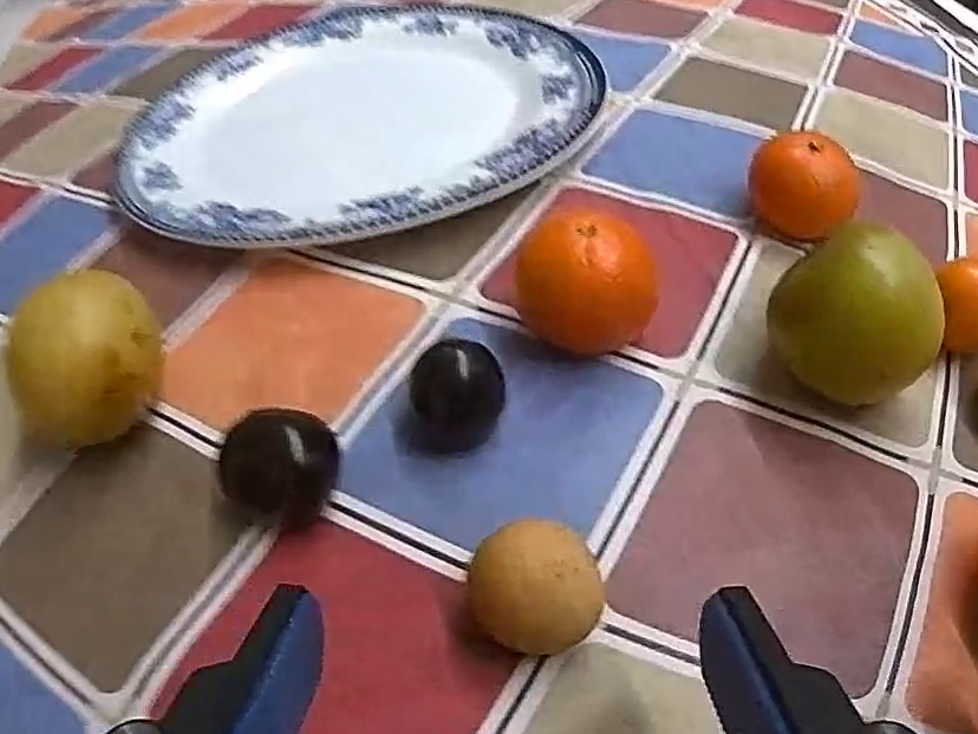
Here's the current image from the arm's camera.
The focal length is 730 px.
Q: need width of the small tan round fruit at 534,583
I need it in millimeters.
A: 27 millimetres
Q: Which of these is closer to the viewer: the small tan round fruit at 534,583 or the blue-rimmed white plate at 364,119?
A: The small tan round fruit
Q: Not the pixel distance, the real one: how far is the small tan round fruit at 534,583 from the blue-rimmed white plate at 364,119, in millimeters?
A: 232 millimetres
